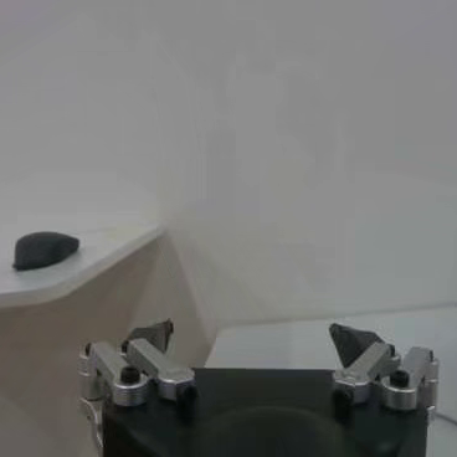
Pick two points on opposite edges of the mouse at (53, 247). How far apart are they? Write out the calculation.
True size ≈ 8.4 cm
Edges: (16, 254), (78, 243)
Apparent size = √((78 − 16)² + (254 − 243)²) = 63 px
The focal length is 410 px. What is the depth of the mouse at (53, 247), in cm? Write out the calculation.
Depth = focal length × true size ÷ apparent size = 410 × 8.4 ÷ 63 = 54.7 cm
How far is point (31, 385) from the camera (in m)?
0.841
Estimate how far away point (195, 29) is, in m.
0.644
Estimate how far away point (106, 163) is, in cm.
71.0
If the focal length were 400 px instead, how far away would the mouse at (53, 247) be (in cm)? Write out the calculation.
Depth = focal length × true size ÷ apparent size = 400 × 8.4 ÷ 63 = 53.3 cm
